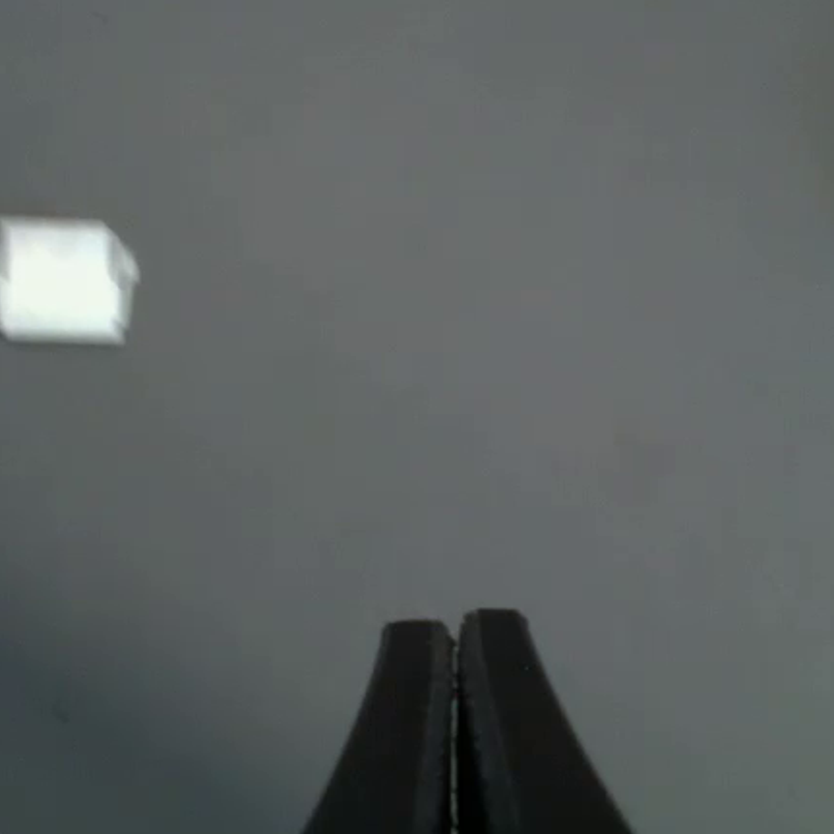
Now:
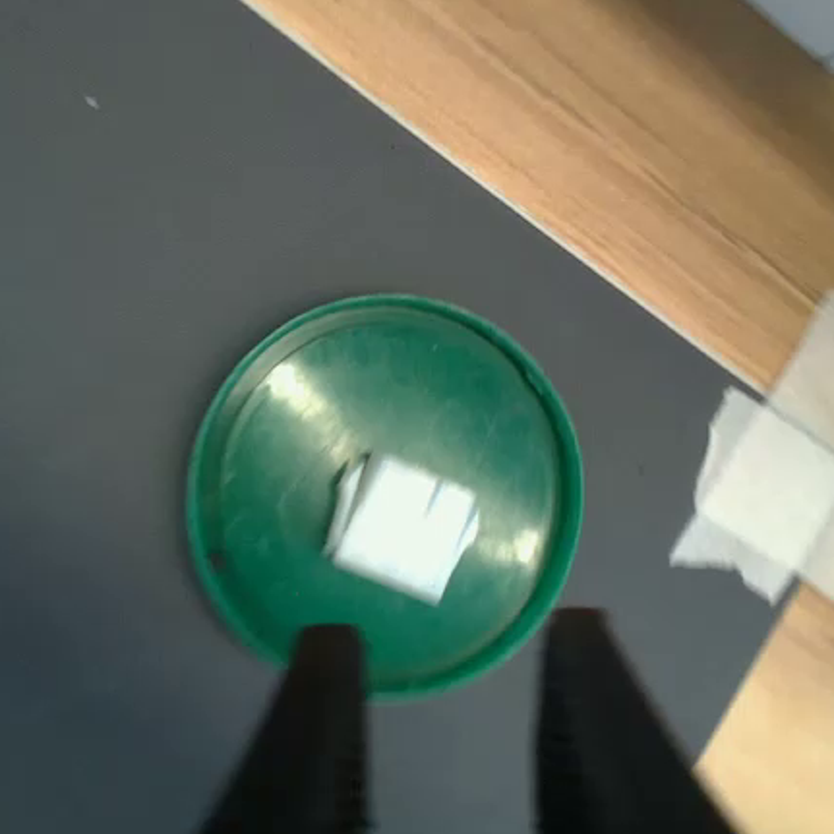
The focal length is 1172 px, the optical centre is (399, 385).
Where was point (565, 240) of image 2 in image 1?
out of view
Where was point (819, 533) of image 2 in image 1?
out of view
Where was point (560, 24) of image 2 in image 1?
out of view
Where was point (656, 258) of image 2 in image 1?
out of view
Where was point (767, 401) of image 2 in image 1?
out of view
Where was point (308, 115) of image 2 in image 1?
out of view
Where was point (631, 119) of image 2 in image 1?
out of view
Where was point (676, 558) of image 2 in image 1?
out of view
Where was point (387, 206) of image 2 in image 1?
out of view
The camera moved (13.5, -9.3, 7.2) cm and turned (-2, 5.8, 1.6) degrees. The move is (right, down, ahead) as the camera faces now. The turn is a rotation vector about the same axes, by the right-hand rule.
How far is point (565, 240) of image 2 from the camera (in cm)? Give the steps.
Same point in image 1: out of view, so can't triangulate
Estimated depth ≈ 26.9 cm
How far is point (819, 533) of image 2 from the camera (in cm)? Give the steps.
Same point in image 1: out of view, so can't triangulate
Estimated depth ≈ 29.3 cm
